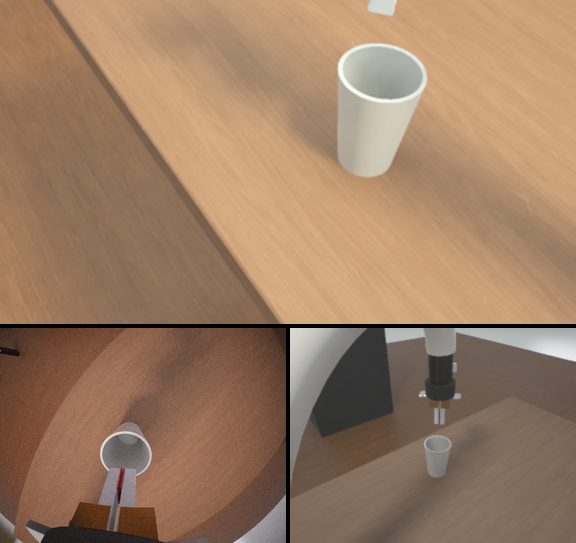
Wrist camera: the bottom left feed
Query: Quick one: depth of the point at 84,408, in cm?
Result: 24.3
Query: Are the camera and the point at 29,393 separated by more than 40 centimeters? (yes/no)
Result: yes
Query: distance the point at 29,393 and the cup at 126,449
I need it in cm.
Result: 137.4
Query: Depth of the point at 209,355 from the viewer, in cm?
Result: 22.1
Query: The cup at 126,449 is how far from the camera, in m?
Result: 0.249
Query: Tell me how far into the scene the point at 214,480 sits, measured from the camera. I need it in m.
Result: 0.320
